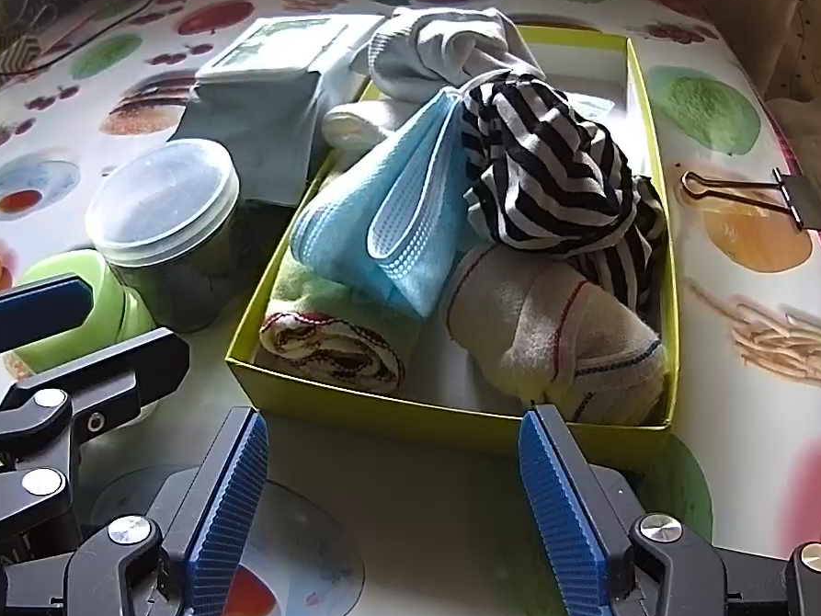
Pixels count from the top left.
After turning the picture upside down, would the rolled beige sock at x=557, y=338 end up nearer the top edge than the black binder clip? yes
If the rolled beige sock at x=557, y=338 and the blue face mask were packed into a tray keeping their left-to-right order from the photo, which end would the rolled beige sock at x=557, y=338 go in, right or left? right
To widen the gap between the grey sock at x=447, y=49 and the black binder clip, which way in the picture should the grey sock at x=447, y=49 be slid, right or left? left
If the items were numbered upward starting from the bottom of the picture, which of the rolled beige sock at x=557, y=338 or the black binder clip gets the smaller number? the rolled beige sock
